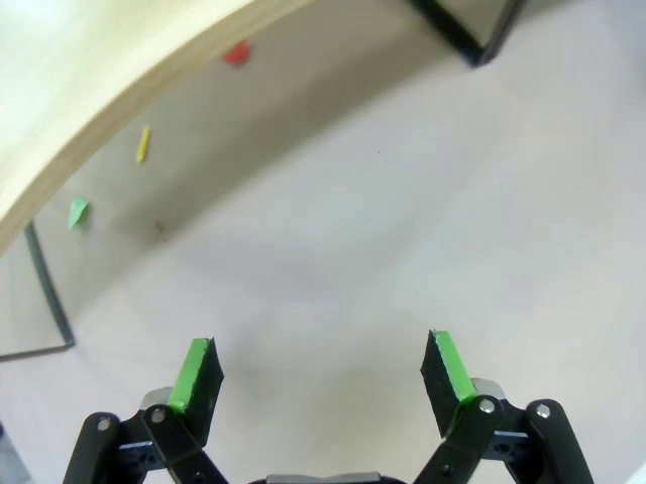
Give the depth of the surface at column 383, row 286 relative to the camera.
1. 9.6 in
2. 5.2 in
1
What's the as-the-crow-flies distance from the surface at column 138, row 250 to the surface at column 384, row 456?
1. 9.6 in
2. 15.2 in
1
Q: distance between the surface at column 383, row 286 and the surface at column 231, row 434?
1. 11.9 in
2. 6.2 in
2
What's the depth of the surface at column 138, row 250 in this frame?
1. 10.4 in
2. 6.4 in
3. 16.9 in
1
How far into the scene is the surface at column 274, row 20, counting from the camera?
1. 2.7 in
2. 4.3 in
2
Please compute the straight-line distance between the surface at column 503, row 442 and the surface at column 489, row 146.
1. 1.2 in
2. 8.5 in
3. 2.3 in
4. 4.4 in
2
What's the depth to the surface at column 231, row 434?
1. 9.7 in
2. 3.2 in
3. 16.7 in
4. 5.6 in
1
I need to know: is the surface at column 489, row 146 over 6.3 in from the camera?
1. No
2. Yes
2
